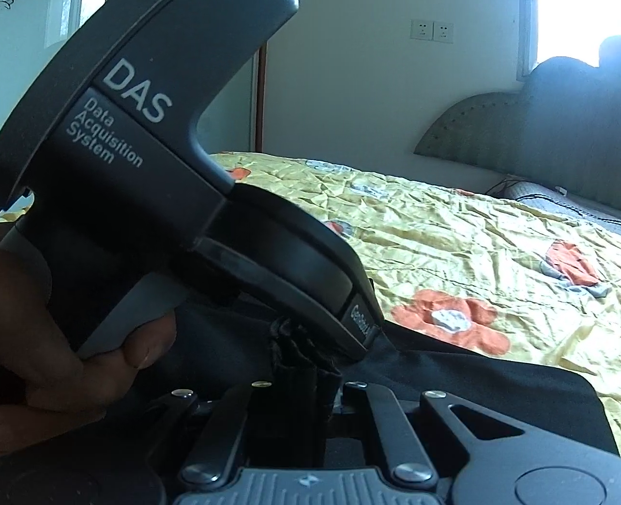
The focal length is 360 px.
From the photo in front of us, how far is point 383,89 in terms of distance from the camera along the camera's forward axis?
1.591 meters

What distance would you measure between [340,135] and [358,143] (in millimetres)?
100

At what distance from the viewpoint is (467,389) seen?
0.212 meters

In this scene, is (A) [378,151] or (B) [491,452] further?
(A) [378,151]

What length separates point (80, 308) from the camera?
0.094m

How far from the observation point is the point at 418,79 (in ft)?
4.981

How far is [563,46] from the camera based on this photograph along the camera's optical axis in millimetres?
1219

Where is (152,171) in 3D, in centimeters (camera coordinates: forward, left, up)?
(8.0, 3.8, 2.0)

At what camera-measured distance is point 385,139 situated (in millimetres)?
1667

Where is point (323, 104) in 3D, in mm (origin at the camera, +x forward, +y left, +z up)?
(1714, -63, 744)

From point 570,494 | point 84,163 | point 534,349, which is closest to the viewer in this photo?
point 570,494

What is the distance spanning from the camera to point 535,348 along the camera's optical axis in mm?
273

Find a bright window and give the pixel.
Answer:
[603, 1]

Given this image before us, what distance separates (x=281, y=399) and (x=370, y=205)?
56.4 cm

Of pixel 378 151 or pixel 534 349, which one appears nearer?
pixel 534 349

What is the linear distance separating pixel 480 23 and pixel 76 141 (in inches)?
72.83

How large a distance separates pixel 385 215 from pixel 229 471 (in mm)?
570

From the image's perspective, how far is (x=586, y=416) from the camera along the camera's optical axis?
0.192 m

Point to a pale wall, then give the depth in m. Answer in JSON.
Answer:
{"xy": [351, 84], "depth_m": 1.631}
